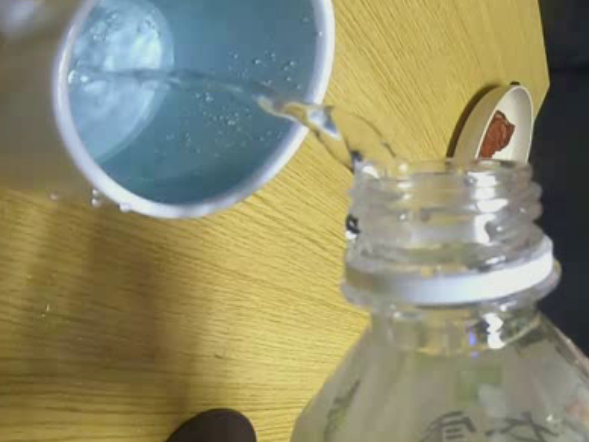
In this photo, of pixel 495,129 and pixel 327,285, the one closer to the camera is pixel 327,285.
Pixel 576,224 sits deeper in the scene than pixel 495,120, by 12.0 cm.
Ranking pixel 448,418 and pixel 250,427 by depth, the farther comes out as pixel 250,427.
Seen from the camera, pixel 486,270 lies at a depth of 6.5 cm.
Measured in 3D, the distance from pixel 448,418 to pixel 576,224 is 69.0 cm.
